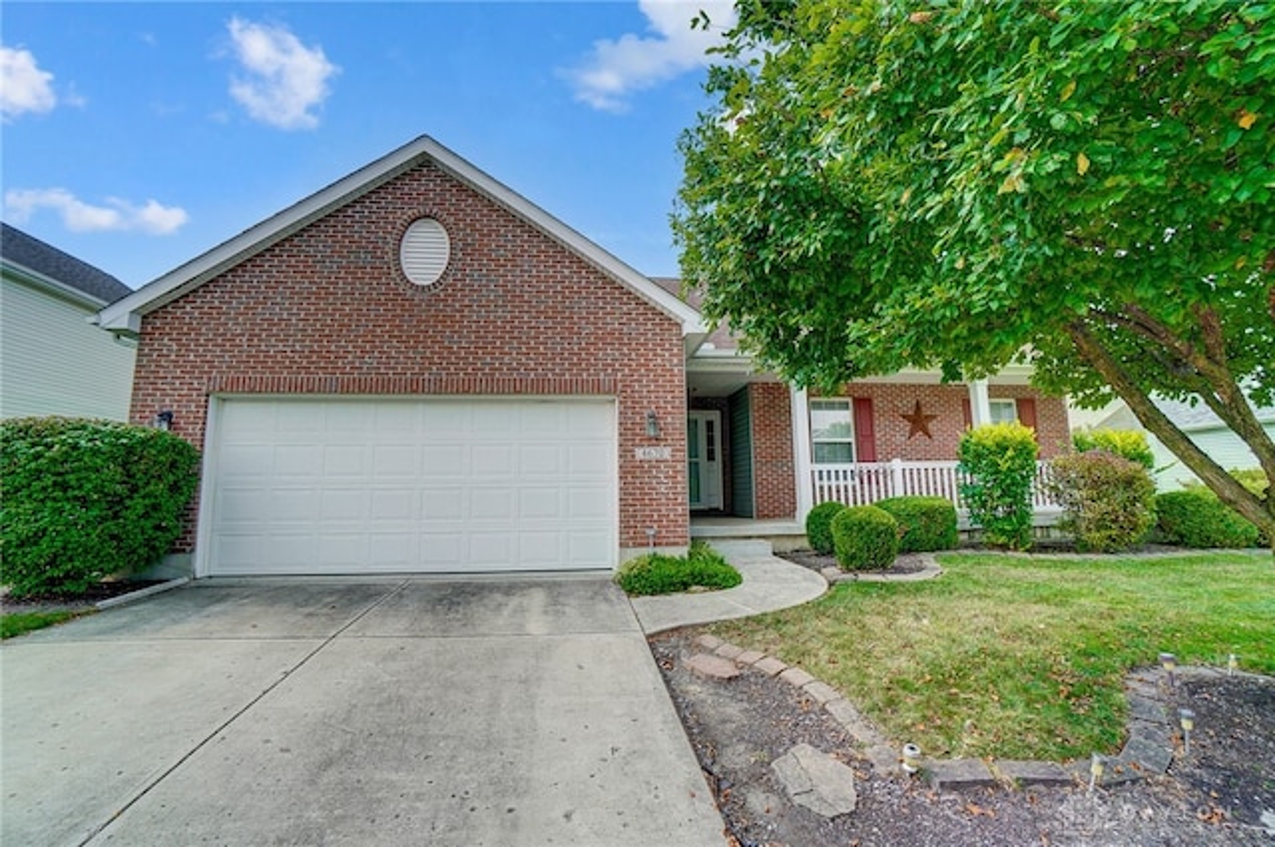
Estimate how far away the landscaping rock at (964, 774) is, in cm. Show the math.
Endpoints: (926, 778), (994, 775)
Actual size: about 32.7 cm
Size in the image = sqrt((994 - 926)^2 + (778 - 775)^2) = 68 px
Focal length: about 520 px
Depth = focal length * actual size / size in the image = 520 * 32.7 / 68 = 250.1 cm
